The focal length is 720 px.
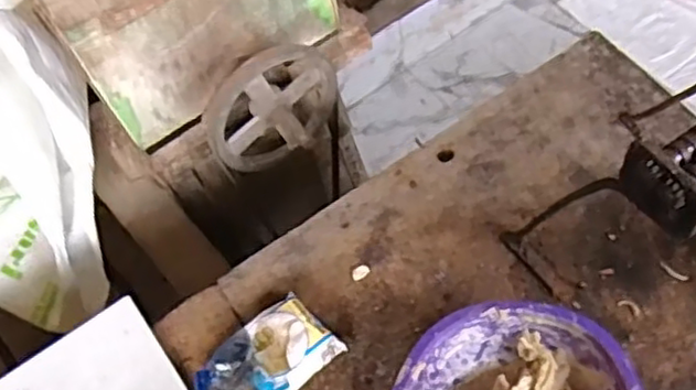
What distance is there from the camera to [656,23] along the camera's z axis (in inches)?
74.24

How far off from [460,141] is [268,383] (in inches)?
13.25

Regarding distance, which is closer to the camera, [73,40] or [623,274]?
[623,274]

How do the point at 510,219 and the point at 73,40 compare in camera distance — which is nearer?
the point at 510,219

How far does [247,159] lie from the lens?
1057 mm

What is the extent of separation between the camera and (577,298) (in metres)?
0.689

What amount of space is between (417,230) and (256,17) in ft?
1.437

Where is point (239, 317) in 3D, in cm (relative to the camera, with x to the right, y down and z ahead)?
(-10.4, 12.5, 74.2)

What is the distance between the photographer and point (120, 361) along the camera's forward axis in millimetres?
721

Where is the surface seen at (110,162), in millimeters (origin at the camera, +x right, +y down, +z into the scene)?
(-326, -43, 1083)

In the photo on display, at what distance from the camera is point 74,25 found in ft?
2.896

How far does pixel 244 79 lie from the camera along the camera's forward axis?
0.941 meters

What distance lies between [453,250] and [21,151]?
2.185 ft

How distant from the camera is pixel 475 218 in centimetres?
75.8

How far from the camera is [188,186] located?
3.638ft

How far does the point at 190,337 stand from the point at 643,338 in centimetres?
44.4

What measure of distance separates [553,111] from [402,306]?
0.291 m

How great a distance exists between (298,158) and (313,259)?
1.604 ft

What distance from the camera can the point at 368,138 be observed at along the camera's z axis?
1.865 meters

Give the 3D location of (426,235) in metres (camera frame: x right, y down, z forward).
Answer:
(0.085, 0.043, 0.757)
